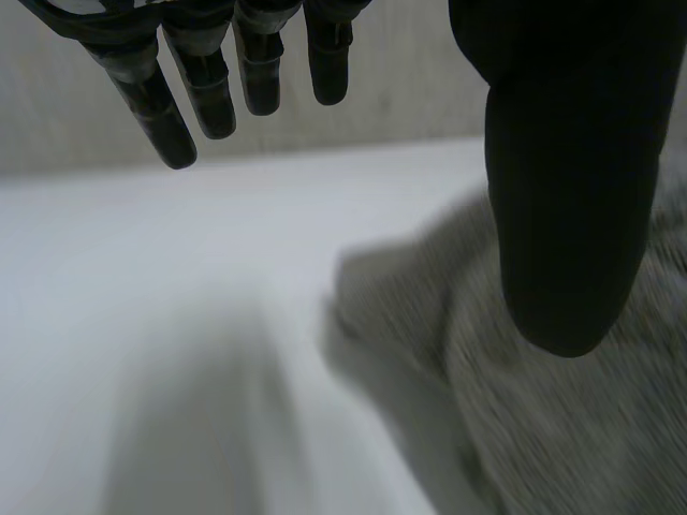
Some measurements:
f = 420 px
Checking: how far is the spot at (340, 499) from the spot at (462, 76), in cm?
74.3

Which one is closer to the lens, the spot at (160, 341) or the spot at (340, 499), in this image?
spot at (340, 499)

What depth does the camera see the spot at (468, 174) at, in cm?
66.1

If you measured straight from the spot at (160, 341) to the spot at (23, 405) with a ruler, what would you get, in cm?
8.7

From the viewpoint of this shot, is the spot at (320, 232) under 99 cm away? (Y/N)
Y

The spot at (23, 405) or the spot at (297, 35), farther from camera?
spot at (297, 35)

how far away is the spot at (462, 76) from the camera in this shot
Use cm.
77.0

